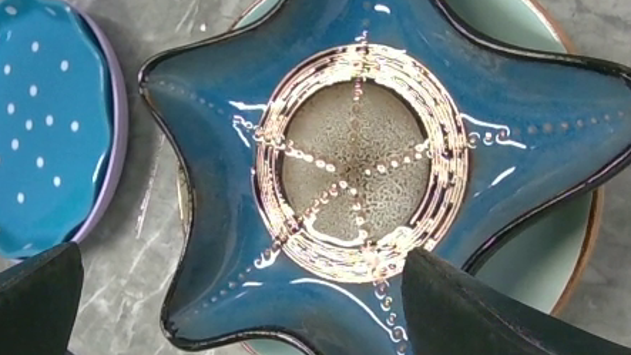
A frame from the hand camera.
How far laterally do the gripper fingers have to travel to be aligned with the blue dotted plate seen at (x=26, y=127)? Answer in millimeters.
left 173 mm

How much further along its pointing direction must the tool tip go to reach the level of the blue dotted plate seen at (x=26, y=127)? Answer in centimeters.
22.6 cm

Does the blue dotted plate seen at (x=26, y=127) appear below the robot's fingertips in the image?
no

